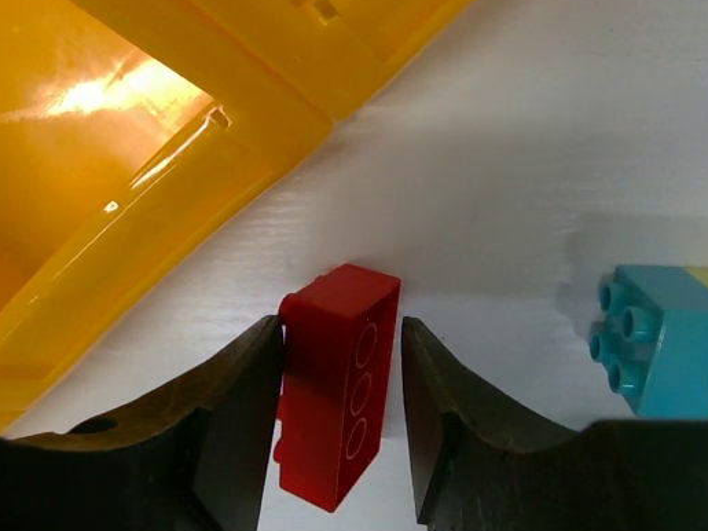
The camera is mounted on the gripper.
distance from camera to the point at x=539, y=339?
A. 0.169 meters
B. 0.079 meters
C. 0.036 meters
A
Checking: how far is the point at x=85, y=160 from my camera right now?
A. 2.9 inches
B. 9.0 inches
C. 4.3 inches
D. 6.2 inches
D
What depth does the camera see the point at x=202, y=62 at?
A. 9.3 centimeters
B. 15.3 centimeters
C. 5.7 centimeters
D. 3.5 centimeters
A
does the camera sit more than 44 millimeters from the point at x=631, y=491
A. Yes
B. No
B
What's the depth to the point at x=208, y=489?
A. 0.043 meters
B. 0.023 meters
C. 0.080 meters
C
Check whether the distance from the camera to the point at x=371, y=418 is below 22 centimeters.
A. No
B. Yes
B
